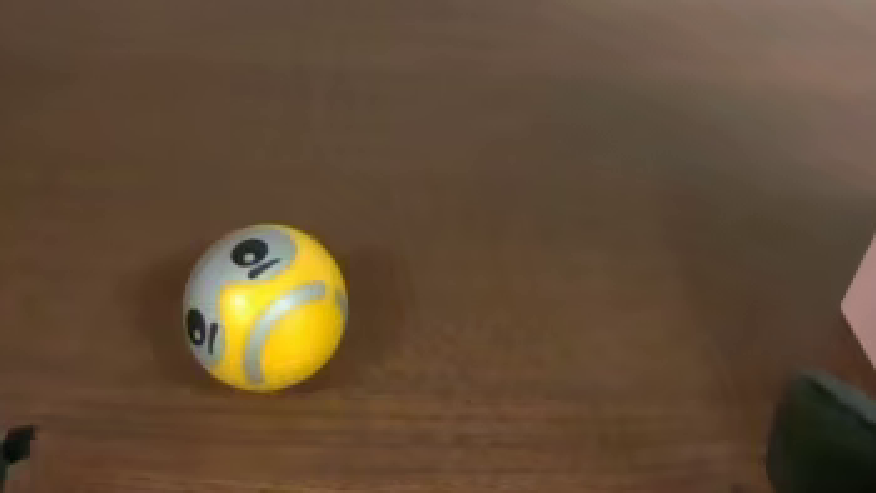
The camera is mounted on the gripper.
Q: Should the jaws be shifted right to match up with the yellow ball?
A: no
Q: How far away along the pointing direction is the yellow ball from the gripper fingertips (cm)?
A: around 15.2 centimetres
